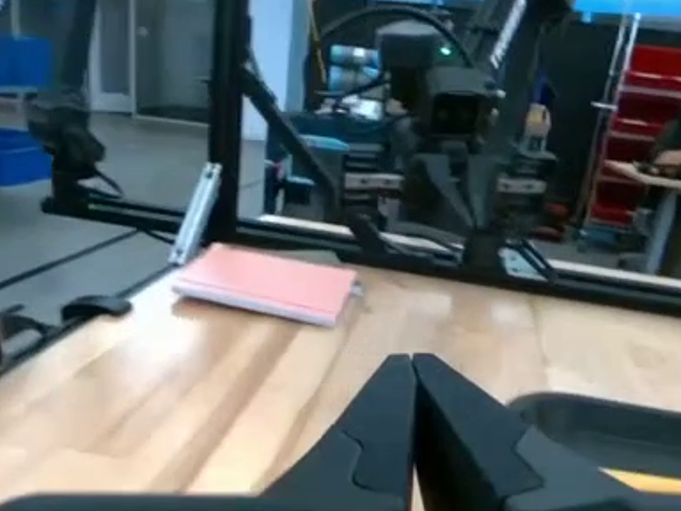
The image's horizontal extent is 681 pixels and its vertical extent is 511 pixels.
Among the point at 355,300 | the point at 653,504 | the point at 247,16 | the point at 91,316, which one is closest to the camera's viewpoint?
the point at 653,504

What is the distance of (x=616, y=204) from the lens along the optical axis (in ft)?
11.585

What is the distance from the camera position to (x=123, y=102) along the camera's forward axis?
15.527ft

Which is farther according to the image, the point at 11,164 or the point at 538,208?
the point at 11,164

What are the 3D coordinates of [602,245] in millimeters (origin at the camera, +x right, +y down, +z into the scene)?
(1620, -58, 3522)

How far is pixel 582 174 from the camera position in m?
3.710

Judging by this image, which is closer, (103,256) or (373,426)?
(373,426)

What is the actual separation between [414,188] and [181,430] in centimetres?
24.8

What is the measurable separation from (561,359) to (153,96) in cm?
468.5

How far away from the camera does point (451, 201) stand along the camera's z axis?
42.4 centimetres

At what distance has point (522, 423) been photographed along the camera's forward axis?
75 mm

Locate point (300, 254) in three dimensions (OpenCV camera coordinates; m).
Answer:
(-0.051, 0.000, 0.751)

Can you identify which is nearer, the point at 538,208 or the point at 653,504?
the point at 653,504

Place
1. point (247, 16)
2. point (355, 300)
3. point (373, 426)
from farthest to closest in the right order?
point (247, 16) > point (355, 300) > point (373, 426)

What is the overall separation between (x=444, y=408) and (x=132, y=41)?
513.2 centimetres

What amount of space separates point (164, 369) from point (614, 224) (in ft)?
11.858

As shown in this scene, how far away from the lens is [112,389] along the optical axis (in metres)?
0.424

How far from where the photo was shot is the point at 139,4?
15.002 feet

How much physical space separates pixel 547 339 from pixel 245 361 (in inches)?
12.35

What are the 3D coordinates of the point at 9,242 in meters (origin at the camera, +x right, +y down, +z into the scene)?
(-1.754, -0.067, 3.089)

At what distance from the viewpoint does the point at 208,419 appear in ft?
1.309

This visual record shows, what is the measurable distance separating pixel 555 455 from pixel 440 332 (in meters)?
0.521

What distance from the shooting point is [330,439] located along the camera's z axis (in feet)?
0.231
